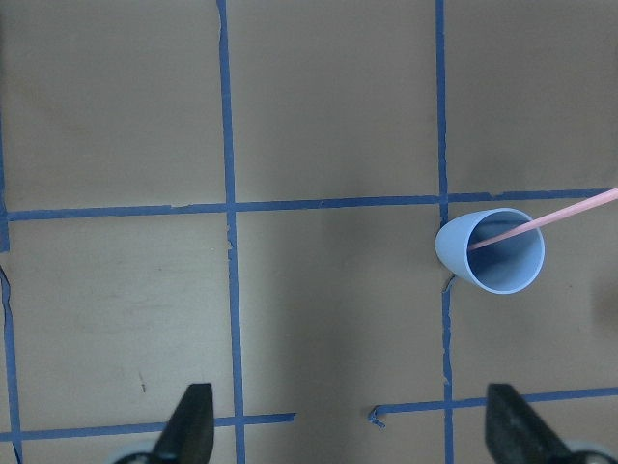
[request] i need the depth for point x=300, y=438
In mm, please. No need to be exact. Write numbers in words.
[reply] five hundred six millimetres
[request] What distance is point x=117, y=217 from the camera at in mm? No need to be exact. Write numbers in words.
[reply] four hundred eighty-one millimetres
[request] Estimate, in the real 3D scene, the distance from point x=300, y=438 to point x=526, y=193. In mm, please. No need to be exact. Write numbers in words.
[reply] three hundred eighty millimetres
